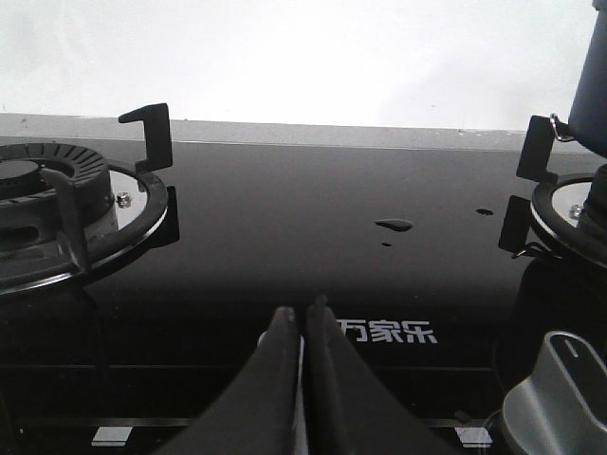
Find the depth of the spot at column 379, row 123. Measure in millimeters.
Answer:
It's 556 millimetres away.
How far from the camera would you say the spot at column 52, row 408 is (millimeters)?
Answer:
Around 179 millimetres.
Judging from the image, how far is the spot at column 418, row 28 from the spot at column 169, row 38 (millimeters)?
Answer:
The distance is about 271 millimetres.
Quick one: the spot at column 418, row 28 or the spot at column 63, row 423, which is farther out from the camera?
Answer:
The spot at column 418, row 28 is the farther one.
